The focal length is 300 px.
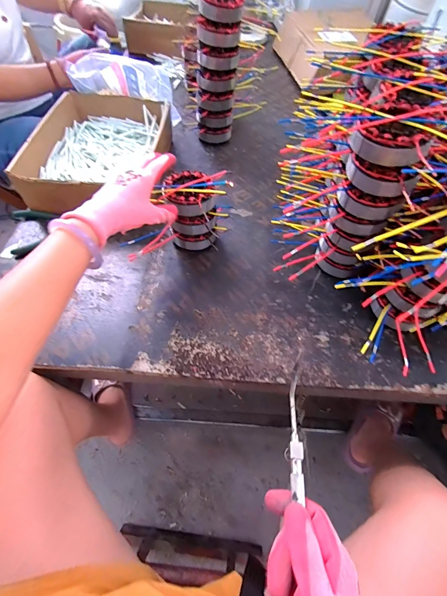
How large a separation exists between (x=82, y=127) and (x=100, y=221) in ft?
1.65

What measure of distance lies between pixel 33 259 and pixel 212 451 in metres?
0.76

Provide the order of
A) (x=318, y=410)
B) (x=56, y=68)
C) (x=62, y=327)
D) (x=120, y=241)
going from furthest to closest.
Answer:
(x=318, y=410) → (x=56, y=68) → (x=120, y=241) → (x=62, y=327)

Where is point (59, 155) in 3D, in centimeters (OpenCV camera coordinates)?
(-34.9, -30.2, 64.1)

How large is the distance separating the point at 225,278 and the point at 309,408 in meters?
0.61

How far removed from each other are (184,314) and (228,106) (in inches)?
20.60

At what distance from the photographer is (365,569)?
14.38 inches

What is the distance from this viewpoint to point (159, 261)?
1.811ft

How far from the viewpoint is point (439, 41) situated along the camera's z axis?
0.48 metres

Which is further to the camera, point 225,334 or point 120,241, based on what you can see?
point 120,241

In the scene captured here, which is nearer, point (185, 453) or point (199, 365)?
point (199, 365)

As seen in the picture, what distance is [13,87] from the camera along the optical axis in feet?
2.63

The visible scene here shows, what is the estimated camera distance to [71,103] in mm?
689

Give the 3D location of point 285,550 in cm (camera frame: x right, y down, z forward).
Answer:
(4.9, 20.2, 24.1)

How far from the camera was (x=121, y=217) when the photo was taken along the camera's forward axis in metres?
0.36

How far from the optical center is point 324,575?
0.22 m

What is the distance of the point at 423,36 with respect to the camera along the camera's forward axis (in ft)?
1.58

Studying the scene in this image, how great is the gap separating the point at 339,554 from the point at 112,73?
925mm

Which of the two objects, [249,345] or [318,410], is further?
[318,410]

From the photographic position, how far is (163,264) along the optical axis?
1.802 feet

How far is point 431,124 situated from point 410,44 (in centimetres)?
24.4

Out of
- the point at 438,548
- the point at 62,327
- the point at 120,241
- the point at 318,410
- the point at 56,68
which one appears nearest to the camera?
the point at 438,548

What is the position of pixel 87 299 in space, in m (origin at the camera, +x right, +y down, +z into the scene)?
(-0.224, 0.002, 0.498)
